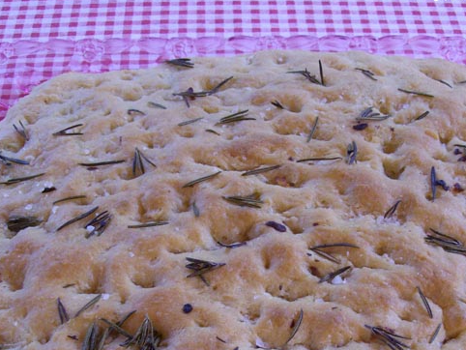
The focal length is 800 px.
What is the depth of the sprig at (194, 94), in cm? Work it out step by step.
Endpoints: (181, 99), (233, 77)
Physical span ~ 3.1 cm
Span in the image = sqrt((233 - 181)**2 + (99 - 77)**2) = 56 px
Distance from the camera = focal length * physical span / span in the image = 800 * 3.1 / 56 = 44.3 cm
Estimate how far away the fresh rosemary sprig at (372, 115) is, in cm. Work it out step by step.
Endpoints: (356, 117), (390, 117)
Physical span ~ 2.0 cm
Span in the image = 390 - 356 = 34 px
Distance from the camera = focal length * physical span / span in the image = 800 * 2.0 / 34 = 47.1 cm
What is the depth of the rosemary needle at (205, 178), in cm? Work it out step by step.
Endpoints: (182, 187), (222, 172)
Physical span ~ 2.6 cm
Span in the image = sqrt((222 - 182)**2 + (187 - 172)**2) = 43 px
Distance from the camera = focal length * physical span / span in the image = 800 * 2.6 / 43 = 48.4 cm
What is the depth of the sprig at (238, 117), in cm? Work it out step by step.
Endpoints: (216, 124), (254, 117)
Physical span ~ 2.2 cm
Span in the image = sqrt((254 - 216)**2 + (124 - 117)**2) = 39 px
Distance from the camera = focal length * physical span / span in the image = 800 * 2.2 / 39 = 45.1 cm
